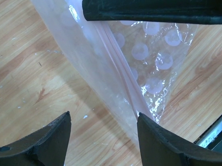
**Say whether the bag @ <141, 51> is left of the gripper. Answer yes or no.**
No.

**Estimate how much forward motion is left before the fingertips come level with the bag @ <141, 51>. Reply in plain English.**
Roughly 14.3cm.

